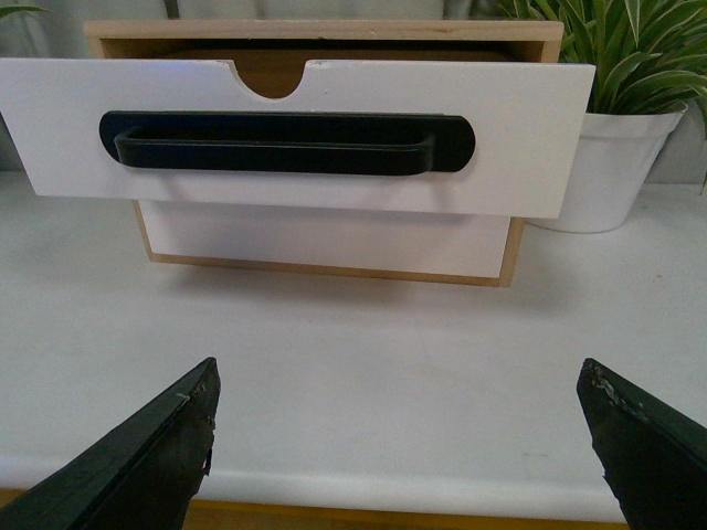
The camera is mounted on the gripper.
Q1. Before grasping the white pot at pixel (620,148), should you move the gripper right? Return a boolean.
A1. True

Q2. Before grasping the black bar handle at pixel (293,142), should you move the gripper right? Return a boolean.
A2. False

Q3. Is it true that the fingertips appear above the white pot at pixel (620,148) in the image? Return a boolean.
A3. False.

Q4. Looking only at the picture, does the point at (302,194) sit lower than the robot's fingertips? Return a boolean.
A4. False.

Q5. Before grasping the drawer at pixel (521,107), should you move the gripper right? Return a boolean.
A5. True

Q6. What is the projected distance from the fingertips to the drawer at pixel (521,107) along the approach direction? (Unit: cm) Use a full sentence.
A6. In the pointing direction, the distance still to close between the jaws and the drawer at pixel (521,107) is 15.6 centimeters.

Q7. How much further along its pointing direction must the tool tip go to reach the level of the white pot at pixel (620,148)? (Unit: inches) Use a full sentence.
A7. Along the gripper's pointing direction, the white pot at pixel (620,148) lies ahead of the fingertips by 14.0 inches.

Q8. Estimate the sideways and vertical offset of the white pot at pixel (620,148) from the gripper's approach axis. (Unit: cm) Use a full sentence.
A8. The sideways and vertical offset from the gripper's axis to the white pot at pixel (620,148) is 25.2 centimeters right and 4.1 centimeters down.

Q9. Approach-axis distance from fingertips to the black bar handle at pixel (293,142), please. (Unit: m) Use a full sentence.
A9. The forward distance from the fingertips along the tool axis to the black bar handle at pixel (293,142) is 0.150 meters.

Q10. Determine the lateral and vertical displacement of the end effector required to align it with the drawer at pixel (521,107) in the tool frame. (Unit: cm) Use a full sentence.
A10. To center the drawer at pixel (521,107) on the tool axis, the gripper moves 7.6 centimeters right and 3.0 centimeters up.

